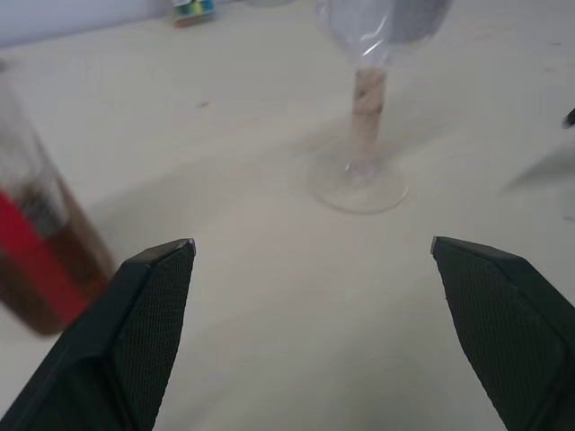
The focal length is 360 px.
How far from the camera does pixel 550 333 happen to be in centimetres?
5.9

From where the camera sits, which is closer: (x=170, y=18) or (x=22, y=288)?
(x=22, y=288)

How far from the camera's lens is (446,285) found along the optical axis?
0.315ft

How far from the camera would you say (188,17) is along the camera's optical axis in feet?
1.730

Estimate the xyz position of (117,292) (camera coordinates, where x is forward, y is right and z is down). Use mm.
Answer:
(67, -32, 14)

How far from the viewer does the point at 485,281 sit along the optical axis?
0.252 ft

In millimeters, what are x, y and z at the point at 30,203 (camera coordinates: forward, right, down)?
(134, -98, -6)

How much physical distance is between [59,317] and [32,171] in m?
0.074

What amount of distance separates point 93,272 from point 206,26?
48.0 centimetres

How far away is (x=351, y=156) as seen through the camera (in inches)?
10.77

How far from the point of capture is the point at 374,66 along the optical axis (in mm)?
194

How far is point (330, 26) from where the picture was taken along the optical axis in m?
0.188

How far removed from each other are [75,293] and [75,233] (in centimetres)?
3.0

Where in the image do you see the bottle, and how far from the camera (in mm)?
(37, 269), 146 mm

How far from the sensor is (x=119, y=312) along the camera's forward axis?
6.2 cm

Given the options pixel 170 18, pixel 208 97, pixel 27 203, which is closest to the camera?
pixel 27 203

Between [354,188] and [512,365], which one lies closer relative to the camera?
[512,365]
